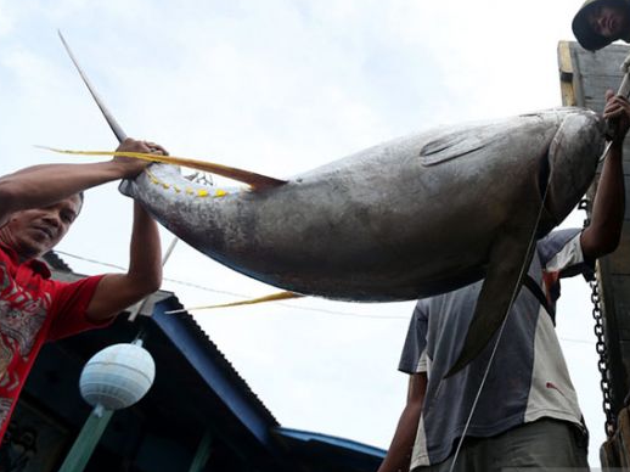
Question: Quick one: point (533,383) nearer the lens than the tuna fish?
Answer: No

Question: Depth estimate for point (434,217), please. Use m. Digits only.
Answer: 1.70

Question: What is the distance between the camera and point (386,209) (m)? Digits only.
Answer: 1.73

